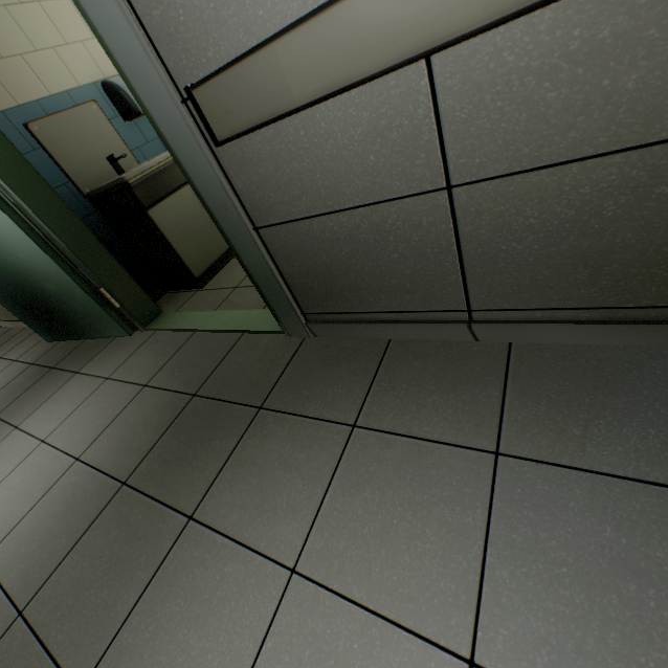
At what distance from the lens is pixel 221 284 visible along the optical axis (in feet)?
9.41

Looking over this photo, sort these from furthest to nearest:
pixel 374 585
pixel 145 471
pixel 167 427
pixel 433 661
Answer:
1. pixel 167 427
2. pixel 145 471
3. pixel 374 585
4. pixel 433 661

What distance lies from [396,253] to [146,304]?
228 centimetres

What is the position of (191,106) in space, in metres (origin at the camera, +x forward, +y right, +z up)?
(1.16, -0.50, 0.79)

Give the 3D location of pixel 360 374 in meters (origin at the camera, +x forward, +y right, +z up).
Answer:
(1.48, 0.12, -0.18)

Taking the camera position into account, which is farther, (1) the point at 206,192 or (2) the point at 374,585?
(1) the point at 206,192

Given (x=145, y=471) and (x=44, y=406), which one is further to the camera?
(x=44, y=406)

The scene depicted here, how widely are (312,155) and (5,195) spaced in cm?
216

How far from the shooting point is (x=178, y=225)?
107 inches

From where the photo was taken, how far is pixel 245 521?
1.17 metres

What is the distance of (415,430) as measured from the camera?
3.88ft

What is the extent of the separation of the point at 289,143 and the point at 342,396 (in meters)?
0.97

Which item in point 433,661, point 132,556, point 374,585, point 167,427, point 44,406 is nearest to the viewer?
point 433,661

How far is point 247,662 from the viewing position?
2.89 ft

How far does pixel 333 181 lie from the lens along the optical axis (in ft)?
3.76

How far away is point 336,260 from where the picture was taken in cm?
139

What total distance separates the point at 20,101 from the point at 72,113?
0.31 metres

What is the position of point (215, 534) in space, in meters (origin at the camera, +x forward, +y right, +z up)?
(1.18, -0.42, -0.71)

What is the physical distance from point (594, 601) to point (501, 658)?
0.24 m

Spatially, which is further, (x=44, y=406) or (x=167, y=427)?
(x=44, y=406)

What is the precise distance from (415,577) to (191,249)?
108 inches

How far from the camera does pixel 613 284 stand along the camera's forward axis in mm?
1016

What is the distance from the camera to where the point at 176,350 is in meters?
2.30
